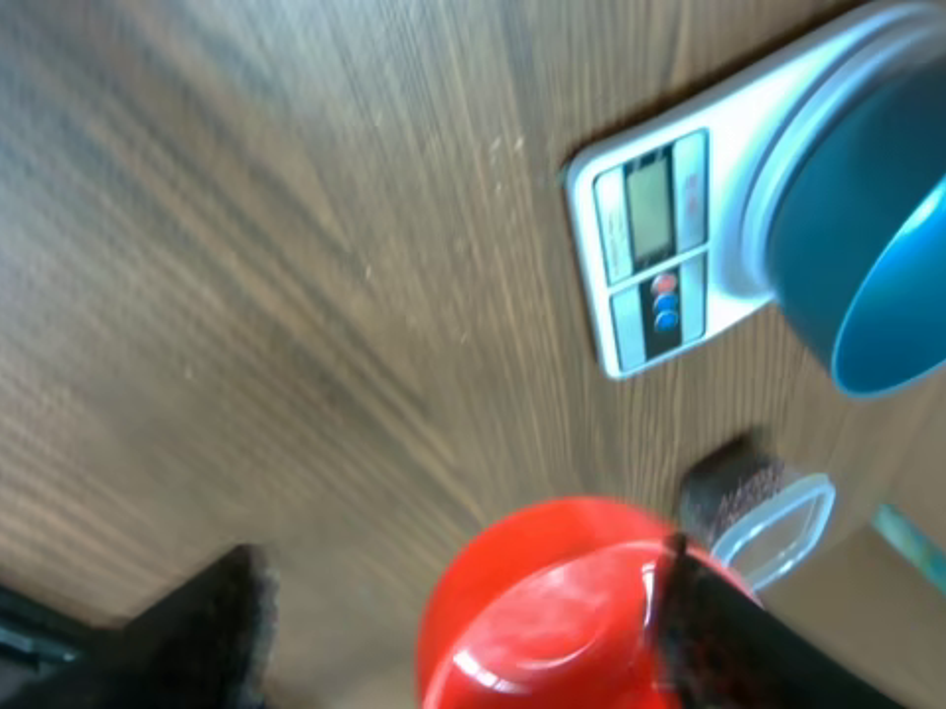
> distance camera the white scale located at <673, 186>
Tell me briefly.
It's 28.4cm away.
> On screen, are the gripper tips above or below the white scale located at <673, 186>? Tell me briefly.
In the shot, the gripper tips are below the white scale located at <673, 186>.
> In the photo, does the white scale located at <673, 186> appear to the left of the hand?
no
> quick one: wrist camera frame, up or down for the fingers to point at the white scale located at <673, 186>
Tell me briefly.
Up from the camera's view.
